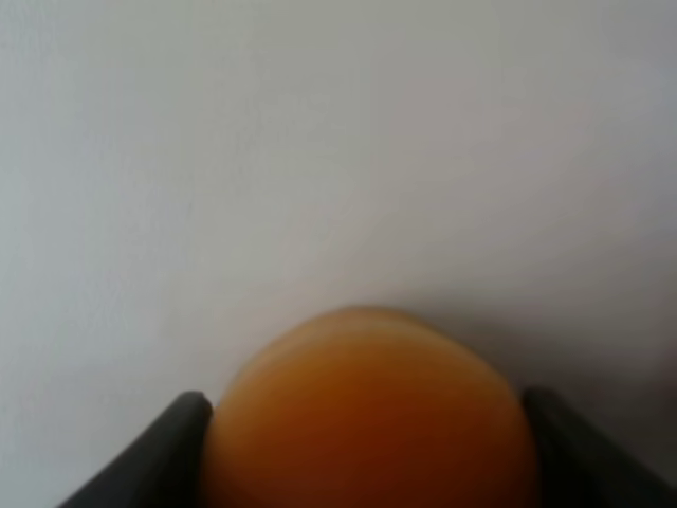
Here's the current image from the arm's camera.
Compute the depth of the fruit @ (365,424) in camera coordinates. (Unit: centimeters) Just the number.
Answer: 9.0
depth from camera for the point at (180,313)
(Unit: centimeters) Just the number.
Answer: 12.5
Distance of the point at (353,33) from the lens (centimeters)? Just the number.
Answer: 11.7
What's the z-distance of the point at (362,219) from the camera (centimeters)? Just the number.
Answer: 12.3
